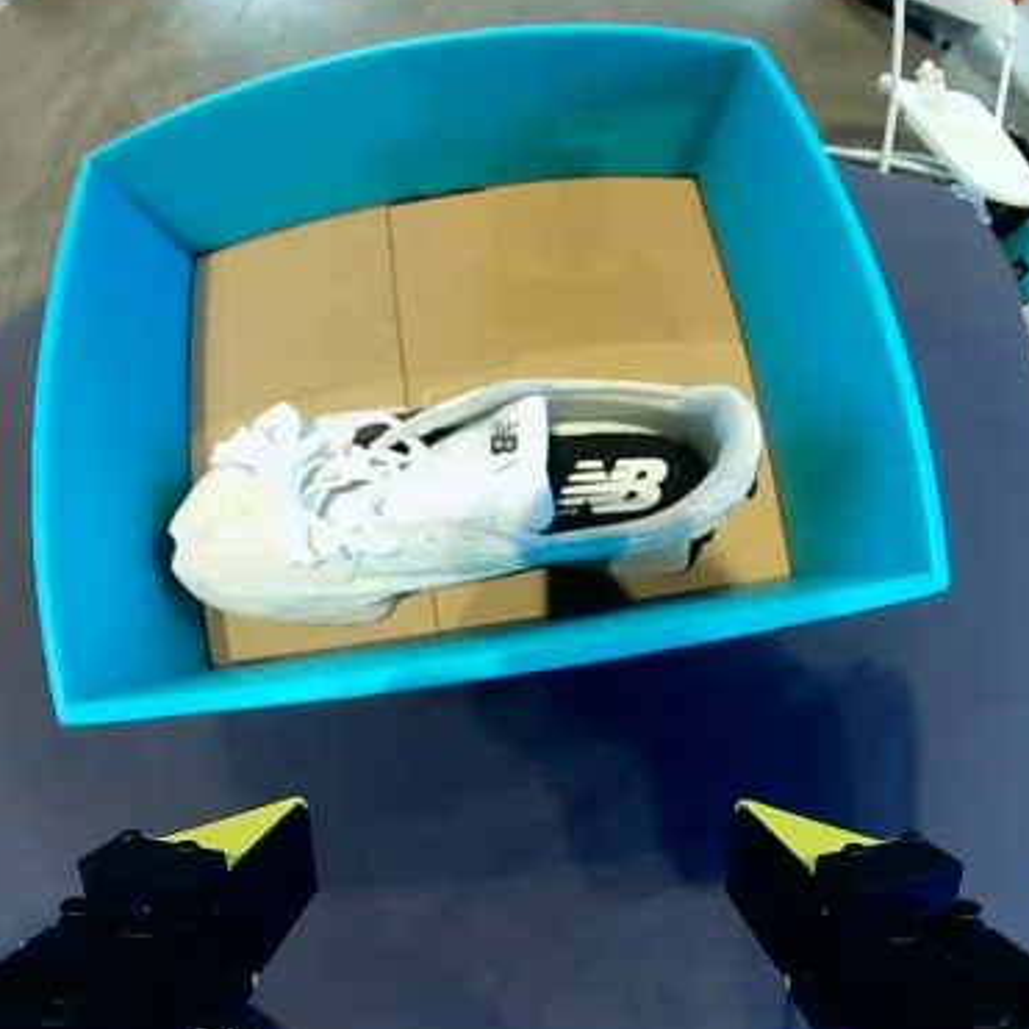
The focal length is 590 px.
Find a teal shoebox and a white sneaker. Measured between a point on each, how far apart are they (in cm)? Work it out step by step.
Teal shoebox: pixel (425, 117), depth ≈ 24.2 cm
White sneaker: pixel (323, 520), depth ≈ 23.8 cm
Gap across the image ≈ 23.8 cm
Depth gap = 24.2 − 23.8 = 0.4 cm
Distance = √(gap across the image² + depth gap²) = √(23.8² + 0.4²) = 23.8 cm
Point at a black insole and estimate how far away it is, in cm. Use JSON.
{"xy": [611, 478], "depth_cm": 27.6}
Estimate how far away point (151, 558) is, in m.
0.270
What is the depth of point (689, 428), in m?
0.258
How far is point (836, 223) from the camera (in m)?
0.199
